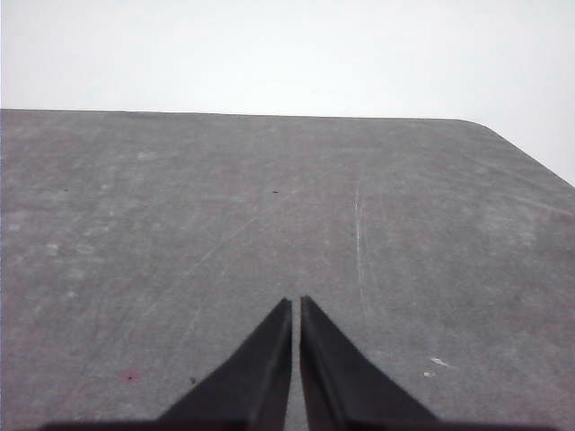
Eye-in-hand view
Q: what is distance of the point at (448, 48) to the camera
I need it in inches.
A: 25.7 in.
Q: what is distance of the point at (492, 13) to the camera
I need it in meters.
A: I'd say 0.627 m.
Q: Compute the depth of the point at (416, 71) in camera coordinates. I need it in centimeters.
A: I'd say 66.9 cm.
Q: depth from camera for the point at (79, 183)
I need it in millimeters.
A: I'd say 455 mm.
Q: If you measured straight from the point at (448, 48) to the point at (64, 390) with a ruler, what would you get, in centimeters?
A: 67.1 cm
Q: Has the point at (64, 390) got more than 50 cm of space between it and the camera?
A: no
